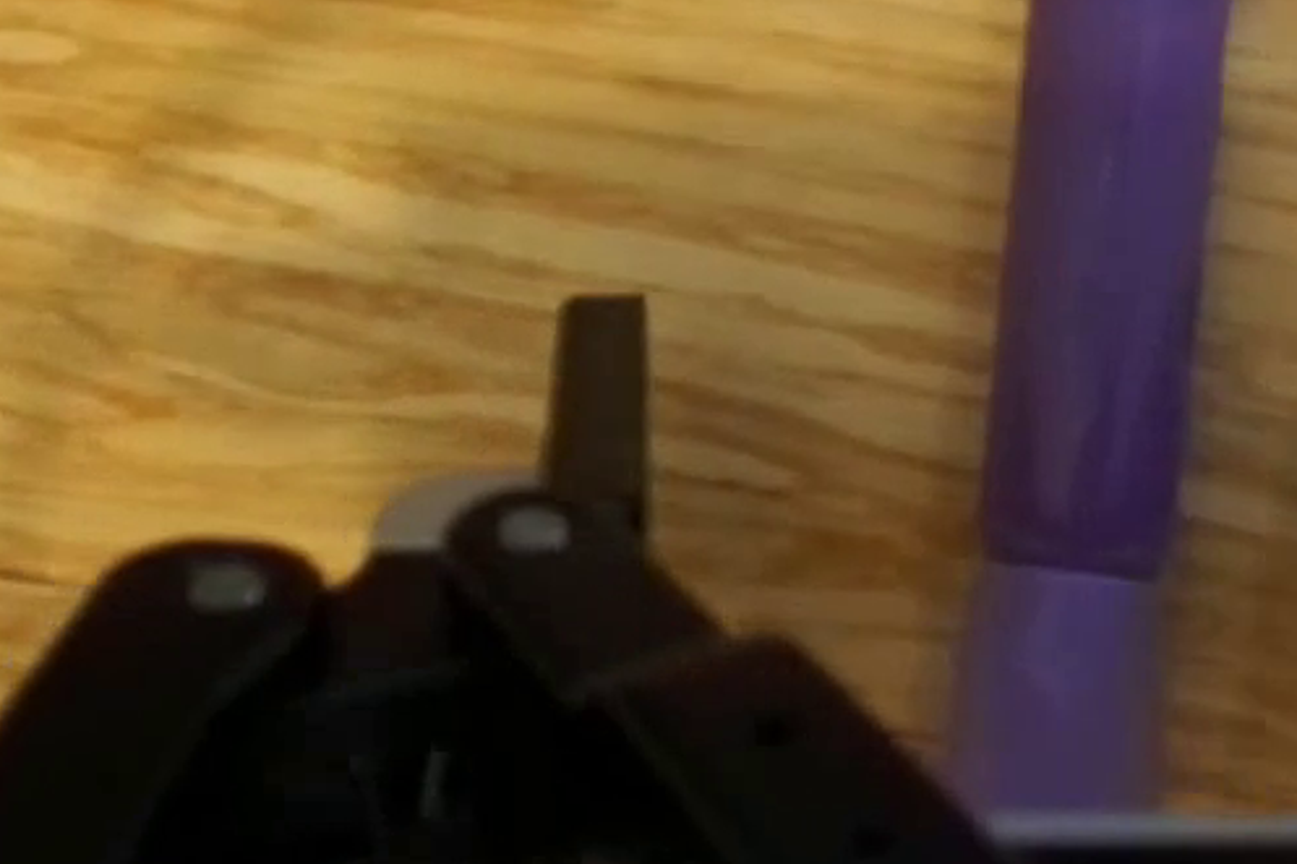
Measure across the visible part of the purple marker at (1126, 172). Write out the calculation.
Physical size: about 1.7 cm
Endpoints: (1016, 162), (1208, 181)
Apparent size = sqrt((1208 - 1016)^2 + (181 - 162)^2) = 193 px
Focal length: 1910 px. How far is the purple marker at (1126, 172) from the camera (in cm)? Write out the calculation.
Distance from the camera = focal length * physical size / apparent size = 1910 * 1.7 / 193 = 16.8 cm
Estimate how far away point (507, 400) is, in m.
0.183
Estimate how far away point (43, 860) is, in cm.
9.3
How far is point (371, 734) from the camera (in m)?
0.114
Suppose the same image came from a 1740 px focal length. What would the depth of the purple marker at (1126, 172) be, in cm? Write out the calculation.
Distance from the camera = focal length * physical size / apparent size = 1740 * 1.7 / 193 = 15.3 cm
